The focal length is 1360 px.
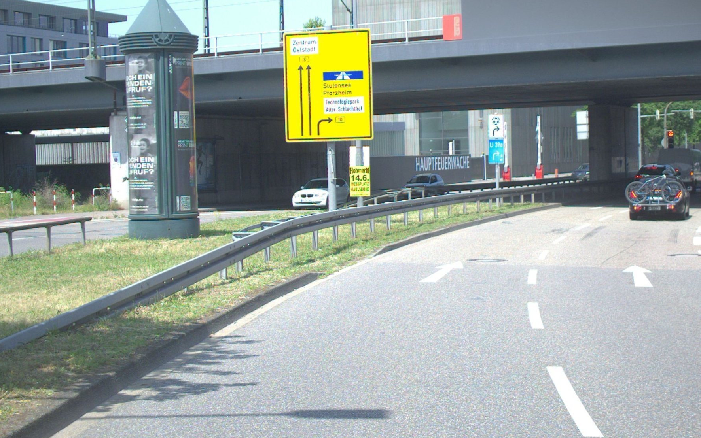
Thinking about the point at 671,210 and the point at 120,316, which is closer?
the point at 120,316

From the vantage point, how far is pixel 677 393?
9.98m

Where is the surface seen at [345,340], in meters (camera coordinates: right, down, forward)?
(-0.05, 1.16, 12.92)

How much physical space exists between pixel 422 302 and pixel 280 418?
325 inches

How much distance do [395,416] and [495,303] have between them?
329 inches

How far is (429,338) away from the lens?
13117 millimetres

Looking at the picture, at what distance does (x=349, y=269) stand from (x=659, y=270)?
5.29 m

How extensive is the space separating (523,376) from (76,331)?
4.07m

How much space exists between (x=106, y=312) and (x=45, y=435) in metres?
5.26

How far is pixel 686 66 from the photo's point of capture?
5211 centimetres

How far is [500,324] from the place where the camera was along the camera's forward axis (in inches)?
567

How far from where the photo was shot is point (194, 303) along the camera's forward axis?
48.9ft

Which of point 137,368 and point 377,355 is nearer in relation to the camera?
point 137,368

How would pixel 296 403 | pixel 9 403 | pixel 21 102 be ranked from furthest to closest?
pixel 21 102, pixel 296 403, pixel 9 403

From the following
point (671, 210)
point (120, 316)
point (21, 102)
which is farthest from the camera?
point (21, 102)

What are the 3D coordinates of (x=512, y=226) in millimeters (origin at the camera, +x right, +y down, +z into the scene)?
(4523, 209, 37789)

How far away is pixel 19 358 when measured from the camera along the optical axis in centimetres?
1034

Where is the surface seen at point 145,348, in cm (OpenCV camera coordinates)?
(-167, 106, 1108)

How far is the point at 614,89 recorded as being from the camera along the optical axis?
209 ft

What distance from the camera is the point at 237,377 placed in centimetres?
1060

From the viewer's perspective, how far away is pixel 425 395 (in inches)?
381

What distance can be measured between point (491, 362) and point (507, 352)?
694 mm

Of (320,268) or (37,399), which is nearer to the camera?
(37,399)
